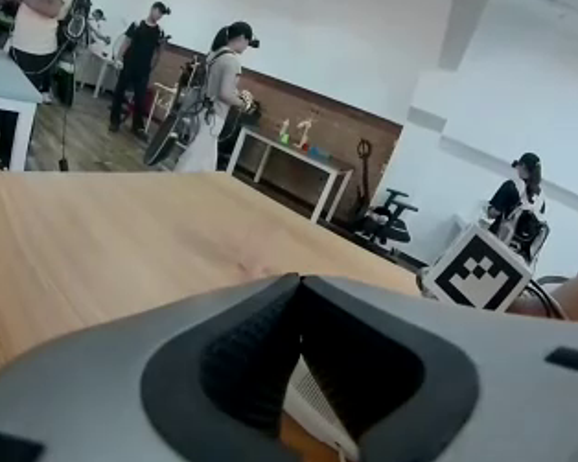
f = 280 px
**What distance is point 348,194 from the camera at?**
Maybe 3.25 metres.

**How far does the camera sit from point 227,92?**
Approximately 1.64 metres.

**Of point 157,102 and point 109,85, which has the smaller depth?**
Point 157,102, I think.

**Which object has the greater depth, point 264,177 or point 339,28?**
Point 264,177, I'd say.

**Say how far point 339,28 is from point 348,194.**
I get 2.08 metres.

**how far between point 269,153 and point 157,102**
Roughly 1.83 metres.

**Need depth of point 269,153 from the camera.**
Approximately 3.53 metres.

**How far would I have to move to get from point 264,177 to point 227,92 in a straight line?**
Straight line: 2.02 metres.

